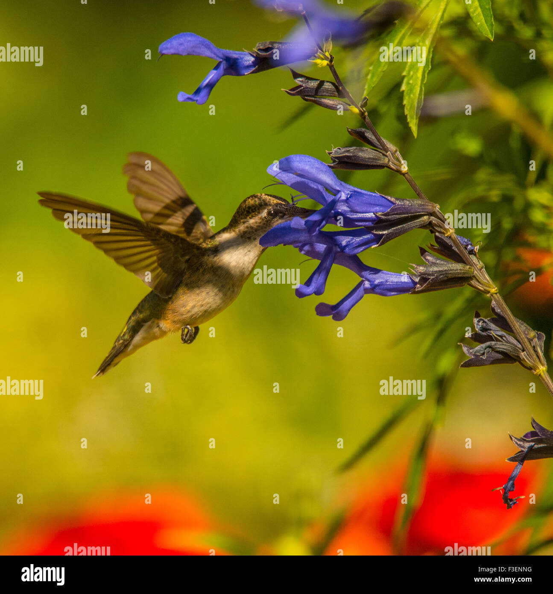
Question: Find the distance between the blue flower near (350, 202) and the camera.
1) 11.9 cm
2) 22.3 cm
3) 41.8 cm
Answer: 2) 22.3 cm

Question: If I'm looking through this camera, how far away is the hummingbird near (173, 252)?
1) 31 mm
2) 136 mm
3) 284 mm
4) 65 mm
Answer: 3) 284 mm

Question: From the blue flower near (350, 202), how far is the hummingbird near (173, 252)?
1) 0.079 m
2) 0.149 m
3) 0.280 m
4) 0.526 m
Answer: 1) 0.079 m

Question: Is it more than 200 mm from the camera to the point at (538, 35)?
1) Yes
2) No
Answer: 1) Yes

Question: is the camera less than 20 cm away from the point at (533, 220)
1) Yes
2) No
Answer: 2) No

